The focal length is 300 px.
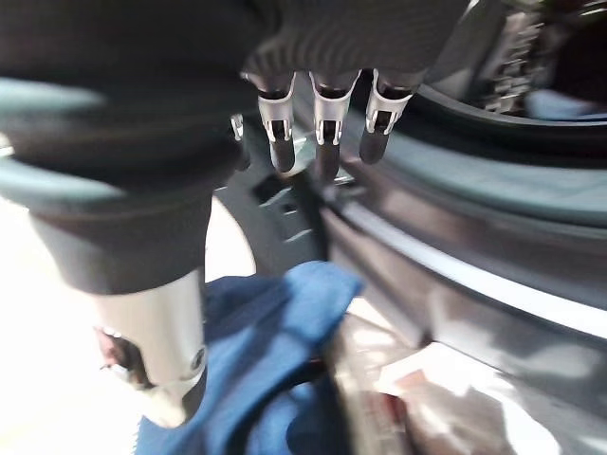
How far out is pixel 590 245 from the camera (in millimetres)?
152

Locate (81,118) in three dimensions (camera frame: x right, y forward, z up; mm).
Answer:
(-32, 46, 19)

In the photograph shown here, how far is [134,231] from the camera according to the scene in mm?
66

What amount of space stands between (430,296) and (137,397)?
19.7 cm

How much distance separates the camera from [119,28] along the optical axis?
0.04 m

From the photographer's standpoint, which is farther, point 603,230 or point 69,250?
point 603,230

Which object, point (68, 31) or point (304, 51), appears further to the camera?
point (304, 51)

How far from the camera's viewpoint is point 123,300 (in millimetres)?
77

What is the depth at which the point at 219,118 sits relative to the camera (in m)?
0.06

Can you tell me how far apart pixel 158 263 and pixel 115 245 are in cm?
1.1

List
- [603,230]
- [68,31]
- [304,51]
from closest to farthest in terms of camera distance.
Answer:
1. [68,31]
2. [304,51]
3. [603,230]

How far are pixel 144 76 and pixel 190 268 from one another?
48mm

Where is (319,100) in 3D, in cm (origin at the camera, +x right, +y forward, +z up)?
(1.3, 13.1, 6.2)

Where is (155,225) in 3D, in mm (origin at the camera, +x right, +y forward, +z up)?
(-30, 67, 4)

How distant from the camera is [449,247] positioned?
0.647ft

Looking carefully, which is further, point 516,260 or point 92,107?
point 516,260

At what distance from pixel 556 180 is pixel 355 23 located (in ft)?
0.58

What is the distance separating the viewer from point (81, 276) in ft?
0.23

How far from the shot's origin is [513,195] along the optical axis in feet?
0.57

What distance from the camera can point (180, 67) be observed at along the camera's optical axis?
0.161 feet

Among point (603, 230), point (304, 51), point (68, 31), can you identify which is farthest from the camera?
point (603, 230)

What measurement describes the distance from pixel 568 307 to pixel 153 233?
218mm

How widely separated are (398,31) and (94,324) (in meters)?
0.10
